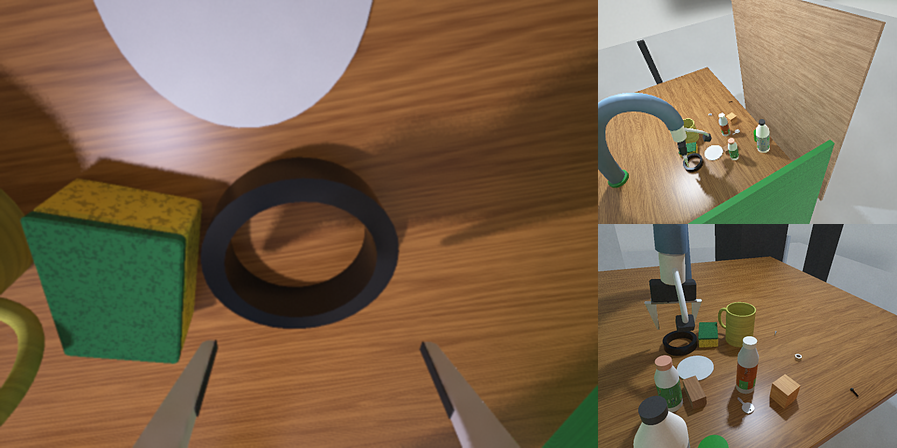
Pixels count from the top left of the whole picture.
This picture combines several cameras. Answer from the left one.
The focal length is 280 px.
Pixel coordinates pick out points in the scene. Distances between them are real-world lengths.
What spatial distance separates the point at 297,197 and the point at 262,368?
6.87 inches

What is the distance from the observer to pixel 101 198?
0.124 metres

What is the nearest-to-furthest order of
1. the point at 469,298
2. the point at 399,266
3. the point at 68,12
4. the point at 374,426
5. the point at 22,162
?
the point at 68,12
the point at 22,162
the point at 399,266
the point at 469,298
the point at 374,426

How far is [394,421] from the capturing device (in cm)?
30.7

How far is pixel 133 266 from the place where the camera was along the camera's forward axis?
12.0 centimetres

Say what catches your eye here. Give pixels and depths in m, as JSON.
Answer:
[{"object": "sponge", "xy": [117, 268], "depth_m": 0.120}]

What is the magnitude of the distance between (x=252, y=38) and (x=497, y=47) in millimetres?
98

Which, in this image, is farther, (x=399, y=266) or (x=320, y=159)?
(x=399, y=266)

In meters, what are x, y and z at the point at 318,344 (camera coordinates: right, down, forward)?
(0.015, 0.092, 0.219)

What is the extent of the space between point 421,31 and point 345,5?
0.033m

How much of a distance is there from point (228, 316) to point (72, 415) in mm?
199

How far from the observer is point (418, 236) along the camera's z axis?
6.56 inches

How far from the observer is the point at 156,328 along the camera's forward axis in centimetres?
14.2

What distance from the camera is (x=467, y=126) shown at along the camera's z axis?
13.2 cm

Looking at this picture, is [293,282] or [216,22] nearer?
[216,22]

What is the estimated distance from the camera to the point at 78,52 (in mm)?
107

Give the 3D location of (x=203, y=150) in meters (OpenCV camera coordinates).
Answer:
(-0.044, -0.034, 0.131)

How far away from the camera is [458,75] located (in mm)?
120
